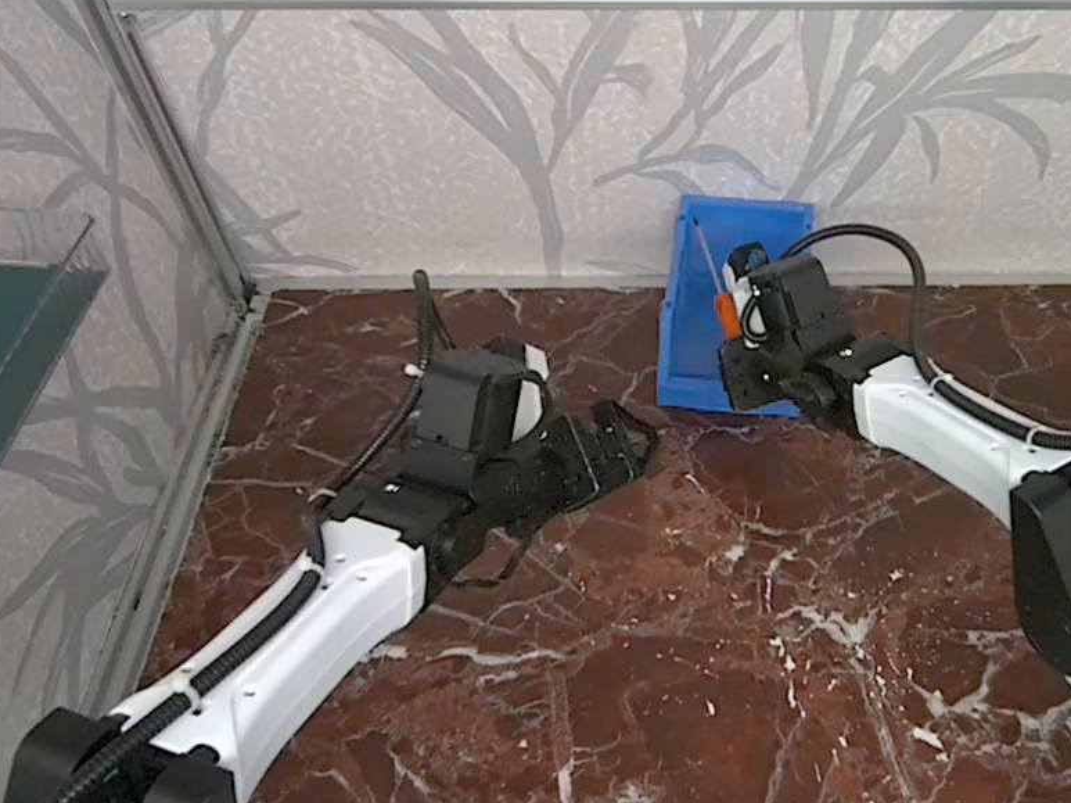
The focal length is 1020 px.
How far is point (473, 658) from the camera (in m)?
0.937
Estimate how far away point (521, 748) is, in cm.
88.1
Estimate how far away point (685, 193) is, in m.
1.187
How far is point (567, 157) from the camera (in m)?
1.141
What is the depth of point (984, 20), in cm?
102.6
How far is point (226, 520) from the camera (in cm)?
103.2
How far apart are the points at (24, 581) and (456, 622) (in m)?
0.372
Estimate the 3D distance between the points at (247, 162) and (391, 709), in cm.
62.3
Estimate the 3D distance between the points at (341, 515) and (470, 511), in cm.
7.8
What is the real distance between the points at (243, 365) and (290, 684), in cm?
77.5
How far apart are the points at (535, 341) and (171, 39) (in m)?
0.481
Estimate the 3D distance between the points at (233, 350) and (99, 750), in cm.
87.1
